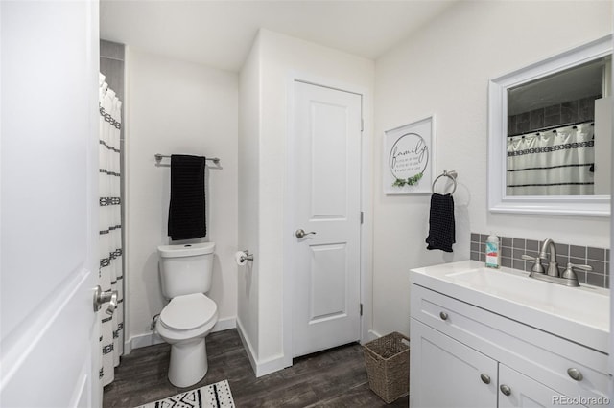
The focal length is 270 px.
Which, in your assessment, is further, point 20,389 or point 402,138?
point 402,138

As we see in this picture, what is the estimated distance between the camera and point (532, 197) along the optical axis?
1275 millimetres

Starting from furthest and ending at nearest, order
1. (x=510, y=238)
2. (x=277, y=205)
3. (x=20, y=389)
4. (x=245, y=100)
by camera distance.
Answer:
(x=245, y=100)
(x=277, y=205)
(x=510, y=238)
(x=20, y=389)

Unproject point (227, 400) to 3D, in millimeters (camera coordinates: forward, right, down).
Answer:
(1611, -480, 1197)

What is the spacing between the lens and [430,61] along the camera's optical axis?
1796mm

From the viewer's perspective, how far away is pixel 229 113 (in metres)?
2.53

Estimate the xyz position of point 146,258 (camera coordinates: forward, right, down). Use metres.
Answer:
(2.24, -1.35, 0.46)

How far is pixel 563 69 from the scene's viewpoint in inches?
46.3

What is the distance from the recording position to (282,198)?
1938mm

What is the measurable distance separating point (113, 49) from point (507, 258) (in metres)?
2.99

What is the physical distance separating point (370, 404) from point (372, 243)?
112 cm

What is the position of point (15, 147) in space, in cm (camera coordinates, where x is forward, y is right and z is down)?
(32, -35, -7)

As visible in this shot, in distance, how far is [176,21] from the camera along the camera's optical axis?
1824mm

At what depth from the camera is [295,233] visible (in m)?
2.01

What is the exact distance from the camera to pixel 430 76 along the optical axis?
70.5 inches

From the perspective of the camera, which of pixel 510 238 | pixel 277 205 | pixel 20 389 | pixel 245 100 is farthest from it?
pixel 245 100

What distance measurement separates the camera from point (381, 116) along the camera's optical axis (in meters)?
2.20

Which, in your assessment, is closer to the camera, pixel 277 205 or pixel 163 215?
pixel 277 205

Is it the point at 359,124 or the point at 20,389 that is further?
the point at 359,124

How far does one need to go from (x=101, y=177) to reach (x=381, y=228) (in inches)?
77.9

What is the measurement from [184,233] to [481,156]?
2184 mm

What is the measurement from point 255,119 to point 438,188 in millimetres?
1361

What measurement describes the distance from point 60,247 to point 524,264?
1733mm
